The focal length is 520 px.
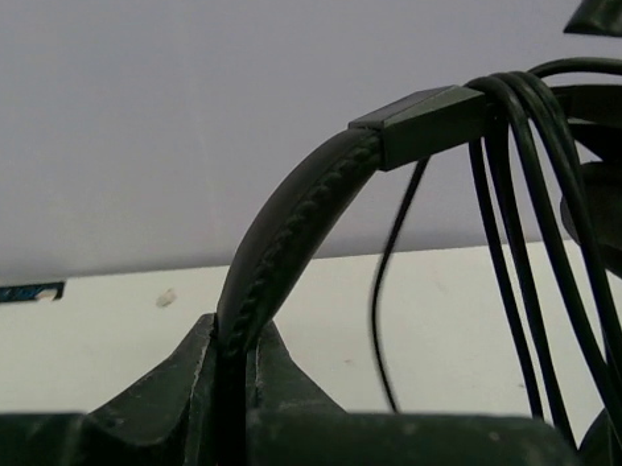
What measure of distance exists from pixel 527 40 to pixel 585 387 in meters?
0.400

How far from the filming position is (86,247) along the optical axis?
699 mm

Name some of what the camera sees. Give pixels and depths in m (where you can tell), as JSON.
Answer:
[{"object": "headband", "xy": [288, 233], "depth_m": 0.108}, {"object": "thin black cord", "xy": [511, 213]}]

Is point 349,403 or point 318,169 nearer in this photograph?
point 318,169

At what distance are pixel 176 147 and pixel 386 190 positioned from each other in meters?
0.272

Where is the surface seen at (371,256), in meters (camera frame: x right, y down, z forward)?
(0.087, 0.035, 0.764)

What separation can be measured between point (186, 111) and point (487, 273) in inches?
18.17

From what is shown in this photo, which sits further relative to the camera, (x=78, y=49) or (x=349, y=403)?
(x=349, y=403)

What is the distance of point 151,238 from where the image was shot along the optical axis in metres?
0.704

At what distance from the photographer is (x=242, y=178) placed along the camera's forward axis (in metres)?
0.648

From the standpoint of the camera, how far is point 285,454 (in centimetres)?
3.0

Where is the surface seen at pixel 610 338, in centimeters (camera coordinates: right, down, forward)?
(7.1, 2.5, 12.8)

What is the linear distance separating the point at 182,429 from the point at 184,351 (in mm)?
41

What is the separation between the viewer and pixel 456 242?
0.778m

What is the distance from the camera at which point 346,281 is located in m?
0.734

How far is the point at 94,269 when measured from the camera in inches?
28.90

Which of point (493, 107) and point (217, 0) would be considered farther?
point (217, 0)

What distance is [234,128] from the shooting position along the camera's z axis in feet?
1.944
